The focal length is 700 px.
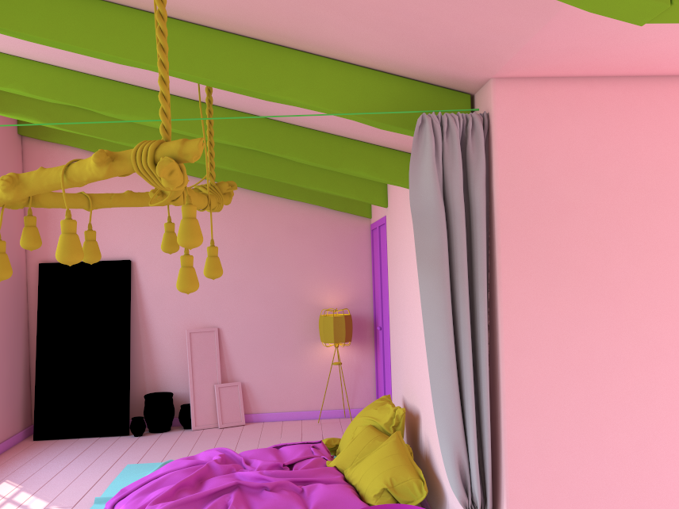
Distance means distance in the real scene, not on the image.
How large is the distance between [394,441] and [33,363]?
5.75 metres

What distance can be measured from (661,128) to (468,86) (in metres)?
0.98

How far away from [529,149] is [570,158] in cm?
21

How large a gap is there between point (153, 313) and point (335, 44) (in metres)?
6.51

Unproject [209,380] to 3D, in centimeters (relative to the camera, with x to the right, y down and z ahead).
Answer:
(-168, 163, 913)

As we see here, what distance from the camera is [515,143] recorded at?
3428mm

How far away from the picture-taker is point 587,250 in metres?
3.44

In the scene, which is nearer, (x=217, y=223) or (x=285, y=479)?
(x=285, y=479)

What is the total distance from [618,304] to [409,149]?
2559 mm

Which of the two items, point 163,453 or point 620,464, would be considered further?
point 163,453

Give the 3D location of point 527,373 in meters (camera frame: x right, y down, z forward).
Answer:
(0.92, 0.58, 3.41)

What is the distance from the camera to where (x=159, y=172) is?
7.97ft

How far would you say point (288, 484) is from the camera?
204 inches

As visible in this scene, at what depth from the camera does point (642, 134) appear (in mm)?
3466

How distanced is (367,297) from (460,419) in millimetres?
5957

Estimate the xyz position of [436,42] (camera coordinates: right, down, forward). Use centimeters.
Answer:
(43, -94, 313)

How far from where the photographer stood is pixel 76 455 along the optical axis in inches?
313

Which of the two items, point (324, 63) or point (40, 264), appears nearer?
point (324, 63)

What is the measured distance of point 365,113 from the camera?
347cm

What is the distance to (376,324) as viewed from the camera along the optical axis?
30.5 feet

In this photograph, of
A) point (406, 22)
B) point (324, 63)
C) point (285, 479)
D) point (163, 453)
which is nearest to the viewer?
point (406, 22)

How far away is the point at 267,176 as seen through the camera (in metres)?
7.51

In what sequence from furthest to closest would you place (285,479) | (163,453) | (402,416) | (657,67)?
(163,453)
(402,416)
(285,479)
(657,67)
